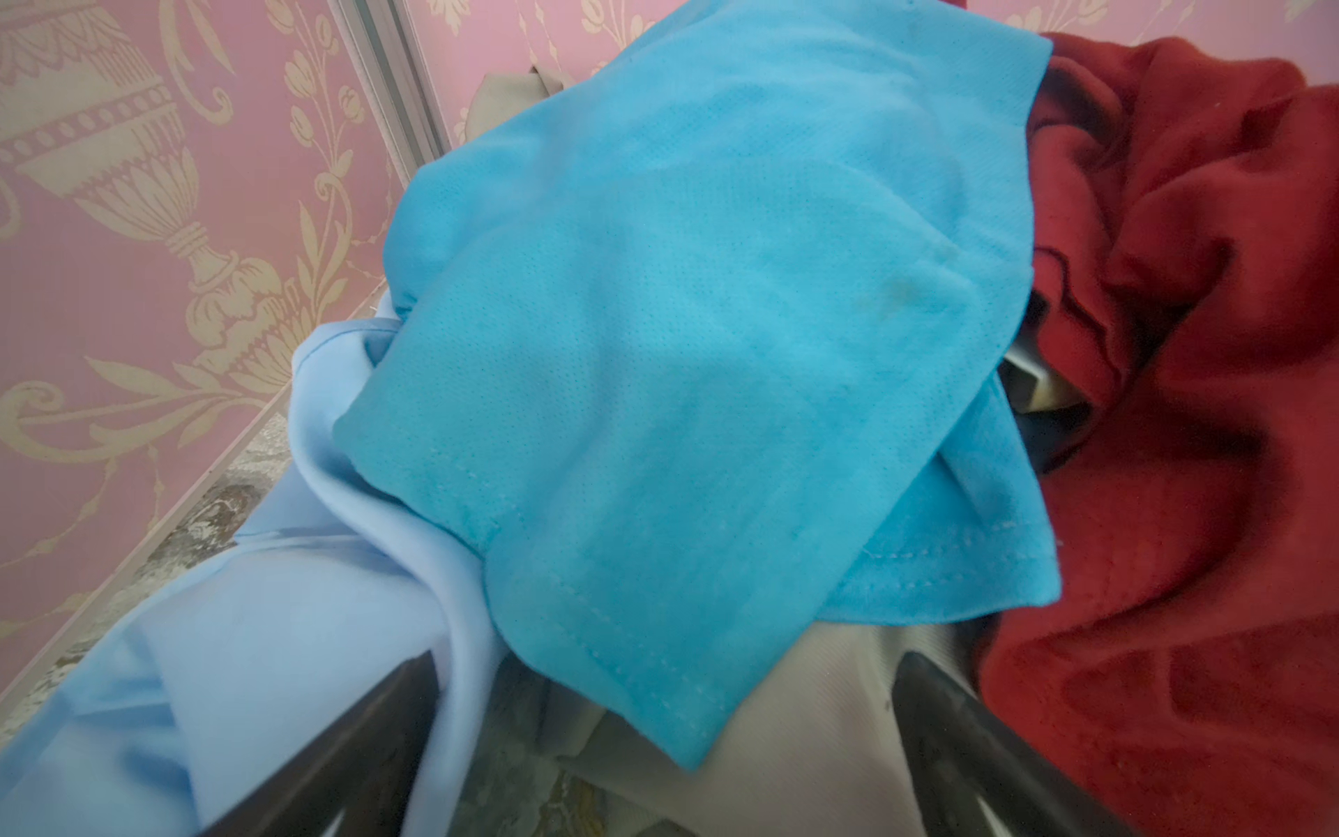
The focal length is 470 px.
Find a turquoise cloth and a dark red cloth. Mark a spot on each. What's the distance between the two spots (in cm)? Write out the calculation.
Turquoise cloth: pixel (708, 274), depth ≈ 11.0 cm
Dark red cloth: pixel (1169, 681), depth ≈ 11.7 cm
Difference in the image plane ≈ 14.8 cm
Depth difference = 11.7 - 11.0 = 0.7 cm
Total distance = √(difference in the image plane² + depth difference²) = √(14.8² + 0.7²) = 14.8 cm
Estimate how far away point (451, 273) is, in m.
0.123
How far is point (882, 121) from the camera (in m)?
0.129
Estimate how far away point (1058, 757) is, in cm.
12.2
